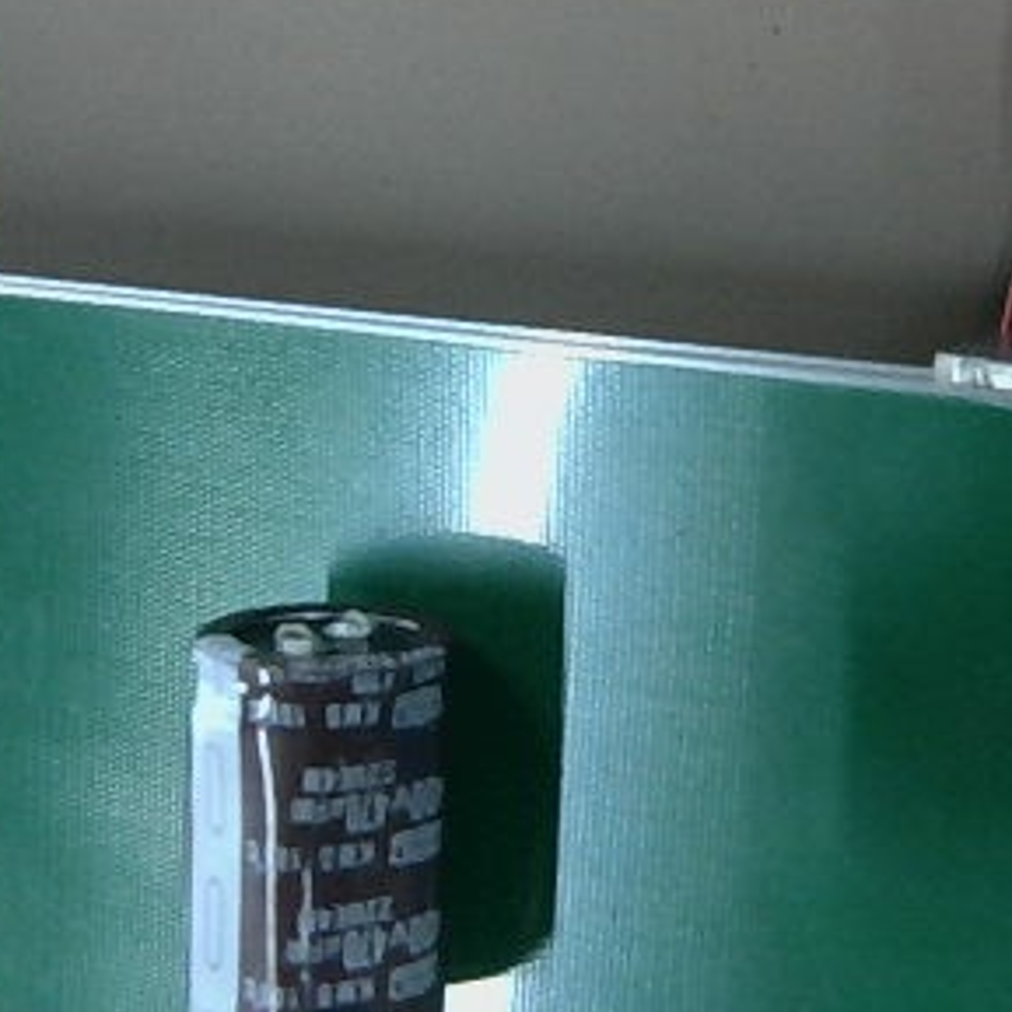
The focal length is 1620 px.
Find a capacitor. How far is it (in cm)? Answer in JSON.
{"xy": [313, 859], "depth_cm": 18.9}
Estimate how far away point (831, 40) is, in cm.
24.6
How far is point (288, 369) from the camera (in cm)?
20.5
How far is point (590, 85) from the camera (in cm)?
25.9
